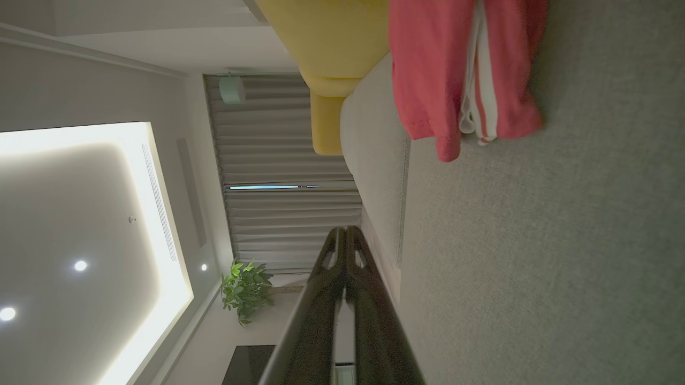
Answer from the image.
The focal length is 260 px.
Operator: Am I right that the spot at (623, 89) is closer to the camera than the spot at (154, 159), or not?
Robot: Yes
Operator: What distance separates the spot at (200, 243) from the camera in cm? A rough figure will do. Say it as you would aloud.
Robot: Three hundred sixty-nine centimetres
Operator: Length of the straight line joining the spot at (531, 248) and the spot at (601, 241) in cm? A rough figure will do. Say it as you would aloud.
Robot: Four centimetres
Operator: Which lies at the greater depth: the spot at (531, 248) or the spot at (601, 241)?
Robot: The spot at (531, 248)
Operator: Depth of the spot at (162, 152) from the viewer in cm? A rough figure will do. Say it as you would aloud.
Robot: Two hundred eighty-nine centimetres
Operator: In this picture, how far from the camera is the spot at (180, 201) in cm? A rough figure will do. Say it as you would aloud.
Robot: Three hundred twenty-one centimetres
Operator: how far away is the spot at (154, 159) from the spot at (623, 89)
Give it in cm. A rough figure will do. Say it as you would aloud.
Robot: Three hundred forty-four centimetres
